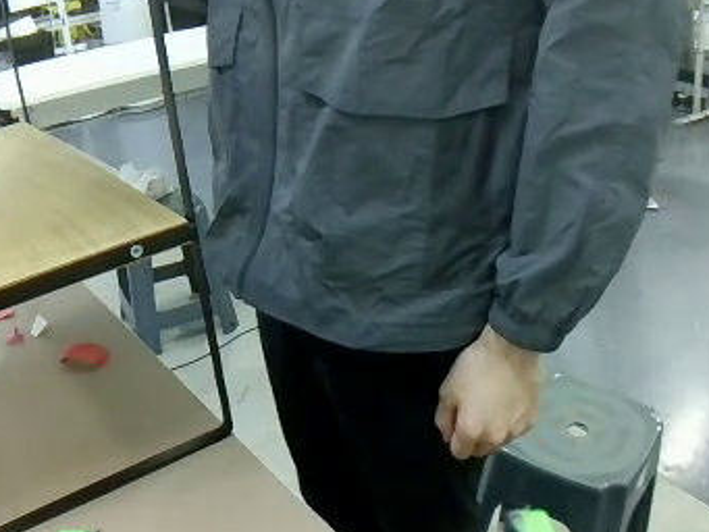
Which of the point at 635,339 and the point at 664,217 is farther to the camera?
the point at 664,217

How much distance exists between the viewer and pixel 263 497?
45.3 cm

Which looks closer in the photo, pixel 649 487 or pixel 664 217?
pixel 649 487

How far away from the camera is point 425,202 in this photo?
1.830 feet

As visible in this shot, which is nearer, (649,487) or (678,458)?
(649,487)

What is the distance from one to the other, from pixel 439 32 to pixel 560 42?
89 mm

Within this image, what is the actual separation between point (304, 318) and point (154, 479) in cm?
21.7

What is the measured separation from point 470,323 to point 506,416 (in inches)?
3.77

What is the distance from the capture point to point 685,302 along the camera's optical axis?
222.9 cm

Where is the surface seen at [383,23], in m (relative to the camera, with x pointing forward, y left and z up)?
(0.510, -0.023, 0.168)

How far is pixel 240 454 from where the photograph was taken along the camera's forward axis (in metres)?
0.496

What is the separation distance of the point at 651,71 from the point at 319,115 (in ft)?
0.822

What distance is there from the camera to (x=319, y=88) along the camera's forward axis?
1.838ft

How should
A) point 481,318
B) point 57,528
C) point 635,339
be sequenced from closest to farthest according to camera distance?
point 57,528
point 481,318
point 635,339

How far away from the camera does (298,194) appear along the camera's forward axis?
598 millimetres

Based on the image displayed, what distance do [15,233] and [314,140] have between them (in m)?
0.233

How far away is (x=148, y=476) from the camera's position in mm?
480

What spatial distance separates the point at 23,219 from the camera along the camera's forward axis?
488mm

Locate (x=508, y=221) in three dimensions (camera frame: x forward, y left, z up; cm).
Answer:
(57.2, -11.8, 3.5)

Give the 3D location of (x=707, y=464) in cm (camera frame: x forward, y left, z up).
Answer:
(158.3, -82.5, -43.5)

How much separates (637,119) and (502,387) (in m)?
0.208

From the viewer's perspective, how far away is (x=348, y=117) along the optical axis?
551 mm

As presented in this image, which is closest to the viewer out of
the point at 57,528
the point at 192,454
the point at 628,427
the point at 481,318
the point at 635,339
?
the point at 57,528
